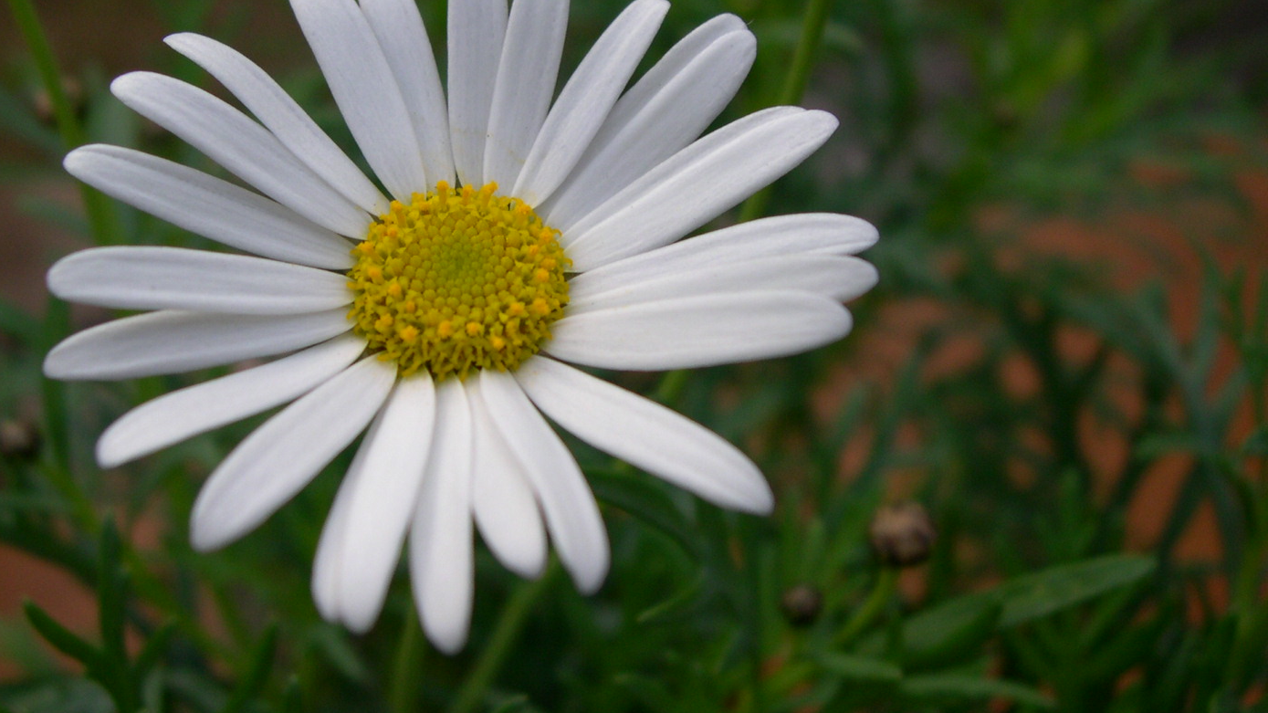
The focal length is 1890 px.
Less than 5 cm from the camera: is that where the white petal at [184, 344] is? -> no
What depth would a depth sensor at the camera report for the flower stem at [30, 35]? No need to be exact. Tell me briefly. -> 13 cm or so.
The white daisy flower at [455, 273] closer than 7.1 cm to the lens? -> no
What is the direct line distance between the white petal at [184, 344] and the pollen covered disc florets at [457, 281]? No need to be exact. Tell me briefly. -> Straight line: 2 cm.
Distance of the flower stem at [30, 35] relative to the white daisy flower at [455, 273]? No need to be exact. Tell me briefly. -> ~3 cm
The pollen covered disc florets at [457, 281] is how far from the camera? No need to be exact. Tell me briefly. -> I'd say 13 cm.
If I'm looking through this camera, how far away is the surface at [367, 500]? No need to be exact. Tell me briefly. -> 11 cm or so.
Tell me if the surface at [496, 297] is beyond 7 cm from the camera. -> yes
